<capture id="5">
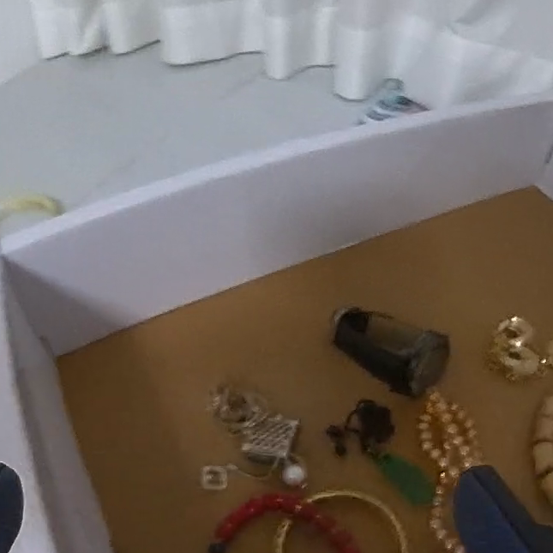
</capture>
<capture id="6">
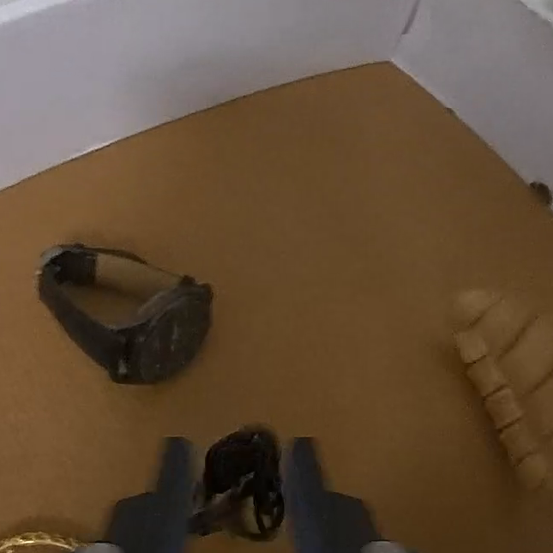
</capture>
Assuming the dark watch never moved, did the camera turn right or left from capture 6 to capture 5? Left.
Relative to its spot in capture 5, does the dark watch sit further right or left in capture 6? Left.
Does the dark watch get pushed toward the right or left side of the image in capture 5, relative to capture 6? Right.
